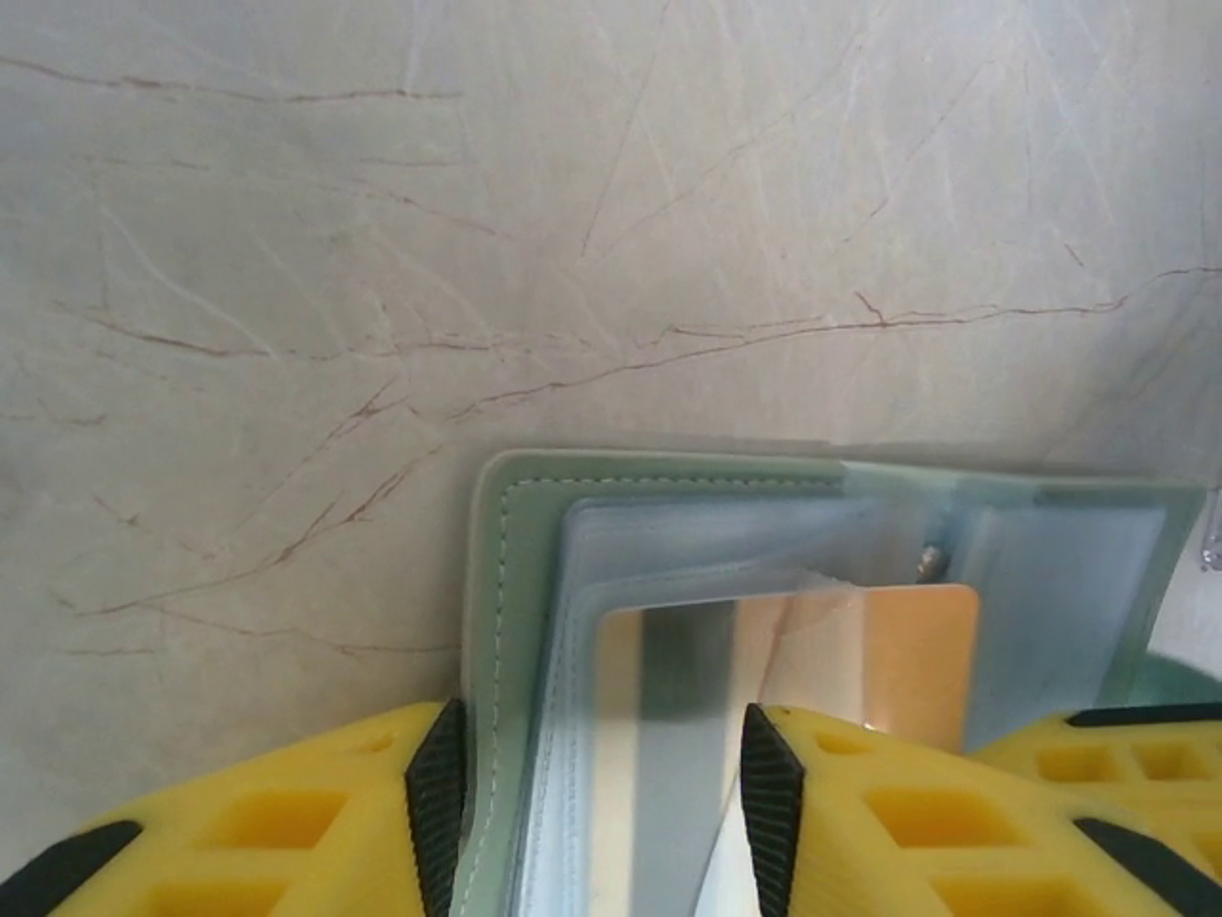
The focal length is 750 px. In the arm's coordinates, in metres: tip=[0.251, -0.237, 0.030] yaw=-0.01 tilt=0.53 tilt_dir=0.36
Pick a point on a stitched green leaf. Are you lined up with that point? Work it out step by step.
Stitched green leaf: pixel (501, 574)
Going straight down, the gripper lands at: (565, 698)
Offset right in the picture ~ -0.008 m
Offset up in the picture ~ 0.020 m
Picture right, in the arm's axes = (cos(yaw), sin(yaw)) = (cos(-0.01), sin(-0.01)) = (1.000, -0.010)
Picture up, in the arm's axes = (-sin(yaw), cos(yaw)) = (0.010, 1.000)
Move = offset right * picture right + offset up * picture up = -0.008 * (1.000, -0.010) + 0.020 * (0.010, 1.000) = (-0.008, 0.020) m
New position = tip + move = (0.251, -0.237) + (-0.008, 0.020) = (0.243, -0.217) m
Length of the move = sqrt((-0.008)**2 + 0.020**2) = 0.022 m
Lined up (within 0.02 m)? 0.022 >= 0.02, so no
